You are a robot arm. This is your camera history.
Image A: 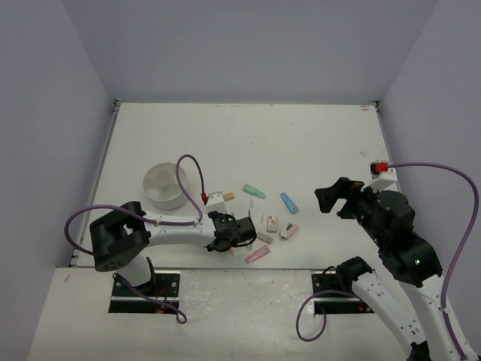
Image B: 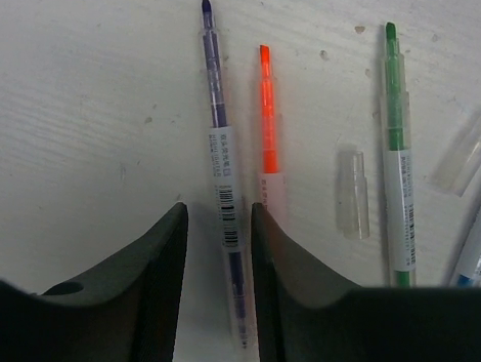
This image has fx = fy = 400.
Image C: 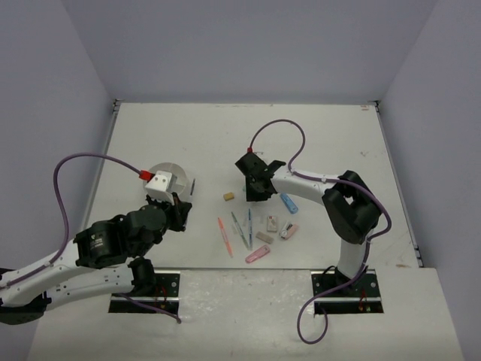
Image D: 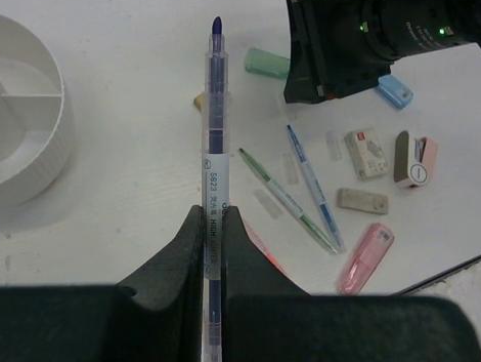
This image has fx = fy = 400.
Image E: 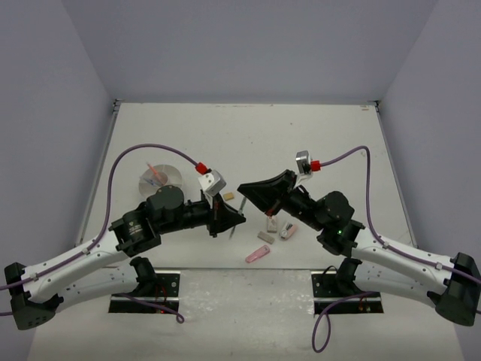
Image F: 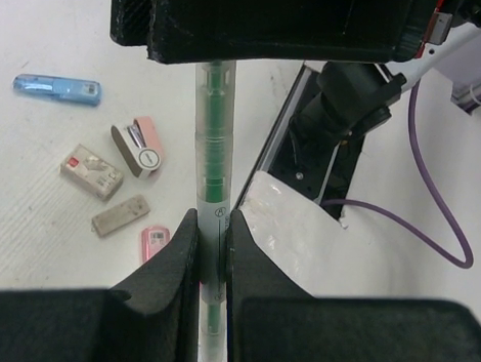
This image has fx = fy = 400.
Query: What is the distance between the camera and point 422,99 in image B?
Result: 14.9 cm
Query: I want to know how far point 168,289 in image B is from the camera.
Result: 10.9 cm
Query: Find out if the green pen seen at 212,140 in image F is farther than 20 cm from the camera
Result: No
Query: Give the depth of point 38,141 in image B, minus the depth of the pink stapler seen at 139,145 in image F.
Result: -25.8 cm
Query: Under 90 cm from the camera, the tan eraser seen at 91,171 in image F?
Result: Yes
